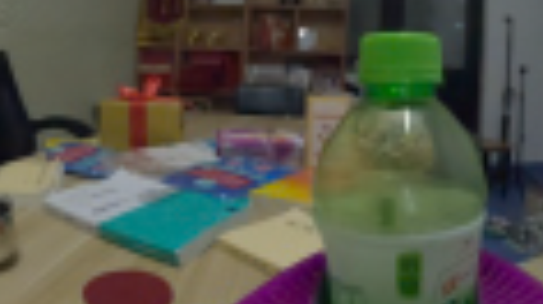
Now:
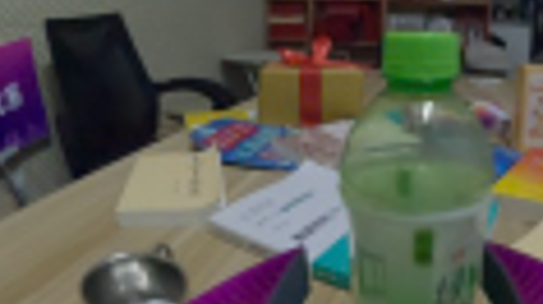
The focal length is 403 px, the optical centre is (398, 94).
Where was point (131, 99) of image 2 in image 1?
[13, 133]
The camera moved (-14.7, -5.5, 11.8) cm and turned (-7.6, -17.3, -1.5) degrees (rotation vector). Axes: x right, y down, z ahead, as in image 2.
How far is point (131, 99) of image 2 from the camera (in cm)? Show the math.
Same point in image 1: (13, 133)
Lens distortion: too large to triangulate
Depth ≈ 133.7 cm
